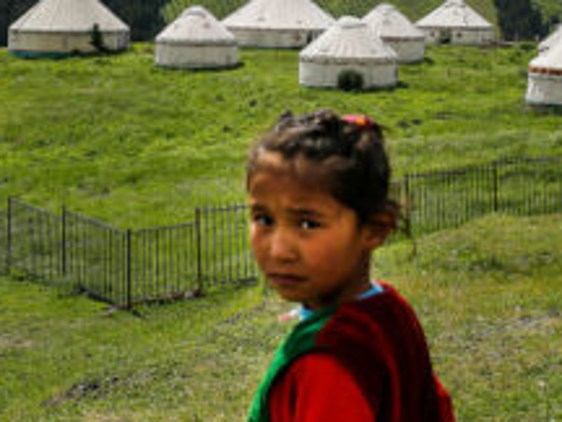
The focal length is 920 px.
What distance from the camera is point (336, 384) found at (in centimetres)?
209

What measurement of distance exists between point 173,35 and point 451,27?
2920 cm

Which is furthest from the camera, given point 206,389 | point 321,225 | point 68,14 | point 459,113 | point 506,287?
point 68,14

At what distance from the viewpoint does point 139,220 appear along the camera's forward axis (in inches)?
1012

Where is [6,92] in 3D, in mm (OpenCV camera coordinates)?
(-14924, -6421, 49801)

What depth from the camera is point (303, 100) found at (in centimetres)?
4580

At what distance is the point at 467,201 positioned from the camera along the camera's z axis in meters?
22.8

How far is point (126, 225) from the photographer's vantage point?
2517 cm

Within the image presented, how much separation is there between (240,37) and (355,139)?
214 feet

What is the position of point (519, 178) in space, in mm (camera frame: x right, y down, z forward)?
(6521, -887, 25324)

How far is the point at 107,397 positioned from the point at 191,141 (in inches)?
1081

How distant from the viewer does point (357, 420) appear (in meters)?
2.06

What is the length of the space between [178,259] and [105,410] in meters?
11.3

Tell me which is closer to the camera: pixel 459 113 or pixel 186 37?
pixel 459 113

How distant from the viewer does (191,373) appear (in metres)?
11.9

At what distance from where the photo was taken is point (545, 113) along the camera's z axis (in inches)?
1619

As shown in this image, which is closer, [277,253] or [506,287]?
[277,253]

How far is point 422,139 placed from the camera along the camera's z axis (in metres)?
34.2

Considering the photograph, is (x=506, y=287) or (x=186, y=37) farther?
(x=186, y=37)

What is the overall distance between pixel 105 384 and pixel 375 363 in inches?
408

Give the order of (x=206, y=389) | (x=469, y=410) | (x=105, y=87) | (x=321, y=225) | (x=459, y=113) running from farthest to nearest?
1. (x=105, y=87)
2. (x=459, y=113)
3. (x=206, y=389)
4. (x=469, y=410)
5. (x=321, y=225)

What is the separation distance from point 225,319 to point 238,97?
3227 centimetres

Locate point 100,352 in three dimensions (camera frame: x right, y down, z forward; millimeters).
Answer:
(-3015, 2362, 15203)
